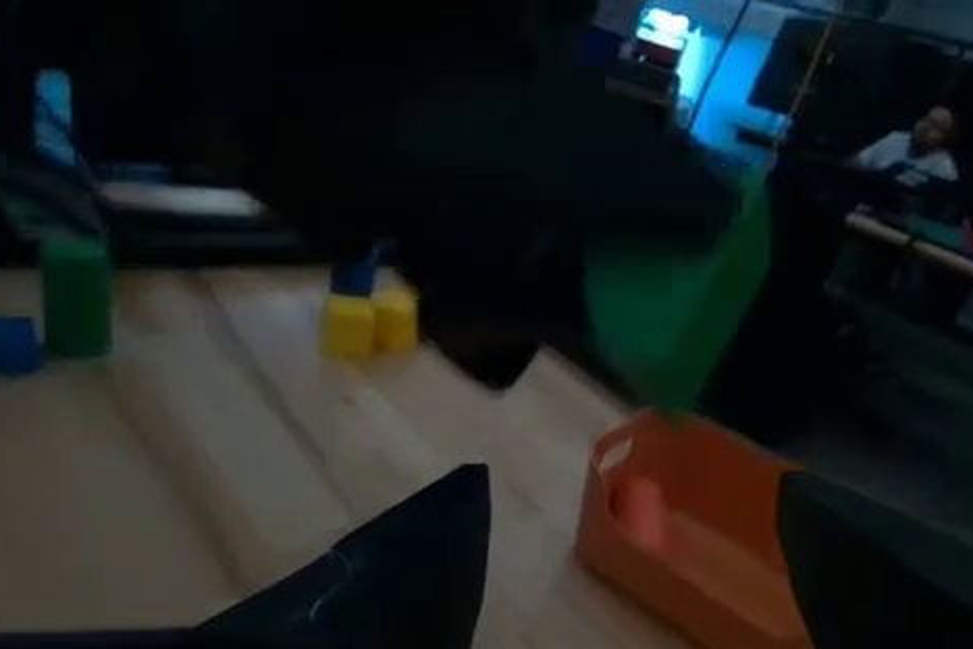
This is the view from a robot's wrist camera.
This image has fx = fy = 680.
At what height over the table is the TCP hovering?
about 16.8 centimetres
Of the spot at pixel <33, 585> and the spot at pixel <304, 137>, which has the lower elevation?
the spot at pixel <33, 585>
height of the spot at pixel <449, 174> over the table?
about 20.4 centimetres
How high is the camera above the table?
about 22.6 centimetres
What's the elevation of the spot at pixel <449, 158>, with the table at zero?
about 20.6 centimetres
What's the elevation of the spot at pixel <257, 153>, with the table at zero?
about 19.7 centimetres
